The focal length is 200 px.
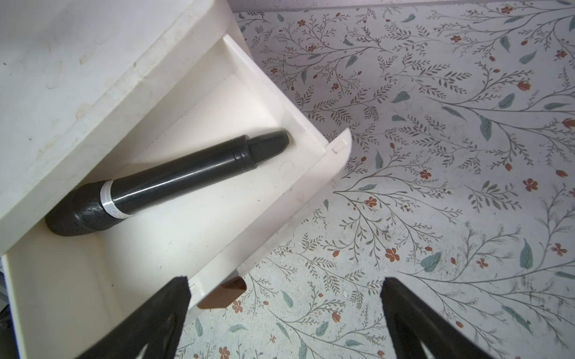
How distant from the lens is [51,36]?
202mm

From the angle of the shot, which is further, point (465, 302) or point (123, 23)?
point (465, 302)

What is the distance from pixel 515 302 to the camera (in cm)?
25.1

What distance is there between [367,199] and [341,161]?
22.4cm

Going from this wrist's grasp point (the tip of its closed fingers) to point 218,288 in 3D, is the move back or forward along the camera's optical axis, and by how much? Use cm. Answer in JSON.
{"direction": "forward", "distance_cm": 3.6}

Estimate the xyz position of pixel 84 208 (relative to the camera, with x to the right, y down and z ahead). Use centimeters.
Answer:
(-18.0, 2.8, 18.0)

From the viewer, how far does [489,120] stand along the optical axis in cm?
31.2

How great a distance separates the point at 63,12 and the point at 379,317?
0.50 m

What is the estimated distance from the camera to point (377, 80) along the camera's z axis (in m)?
0.37

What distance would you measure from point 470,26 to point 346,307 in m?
0.50

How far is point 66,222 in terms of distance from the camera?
18.2 centimetres

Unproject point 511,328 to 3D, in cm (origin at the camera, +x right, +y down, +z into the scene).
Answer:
(27.8, 17.4, 24.5)

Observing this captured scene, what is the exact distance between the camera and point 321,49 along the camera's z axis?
0.42m

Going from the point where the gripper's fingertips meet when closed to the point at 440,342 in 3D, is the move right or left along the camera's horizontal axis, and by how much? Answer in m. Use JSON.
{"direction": "right", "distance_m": 0.047}

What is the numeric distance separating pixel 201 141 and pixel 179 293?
0.506 feet

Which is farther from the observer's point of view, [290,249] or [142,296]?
[290,249]

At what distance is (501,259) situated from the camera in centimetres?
26.4

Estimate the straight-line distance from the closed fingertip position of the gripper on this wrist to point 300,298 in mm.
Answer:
246

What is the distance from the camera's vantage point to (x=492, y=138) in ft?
1.00

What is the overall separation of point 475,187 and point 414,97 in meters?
0.16

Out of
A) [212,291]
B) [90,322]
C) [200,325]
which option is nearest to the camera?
[212,291]

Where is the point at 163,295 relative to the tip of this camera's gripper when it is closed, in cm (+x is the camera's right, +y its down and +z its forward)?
(-4.9, -0.7, -1.6)

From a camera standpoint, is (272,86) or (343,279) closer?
(272,86)

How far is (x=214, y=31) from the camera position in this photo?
0.16 m

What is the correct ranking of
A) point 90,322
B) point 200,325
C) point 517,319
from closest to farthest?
point 90,322 < point 517,319 < point 200,325

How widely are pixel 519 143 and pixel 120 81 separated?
1.600 feet

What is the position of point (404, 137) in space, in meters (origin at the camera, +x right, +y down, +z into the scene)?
(0.199, -0.060, 0.335)
